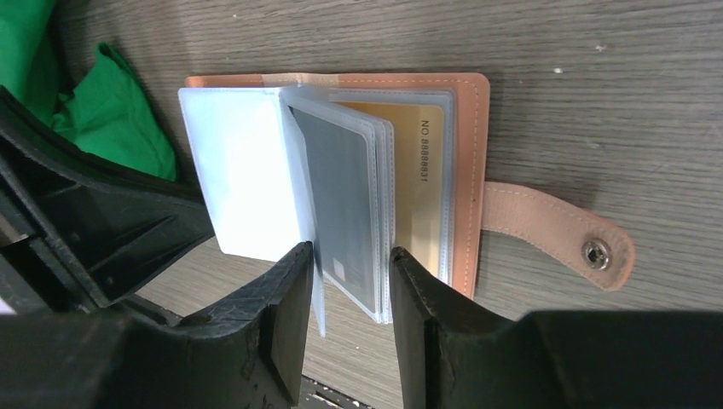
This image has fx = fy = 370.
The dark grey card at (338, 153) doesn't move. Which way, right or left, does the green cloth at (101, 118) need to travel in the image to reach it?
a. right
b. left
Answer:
a
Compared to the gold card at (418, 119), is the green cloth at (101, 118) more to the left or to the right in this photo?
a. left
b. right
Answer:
a
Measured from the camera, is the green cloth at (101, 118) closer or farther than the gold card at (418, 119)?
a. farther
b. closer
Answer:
a
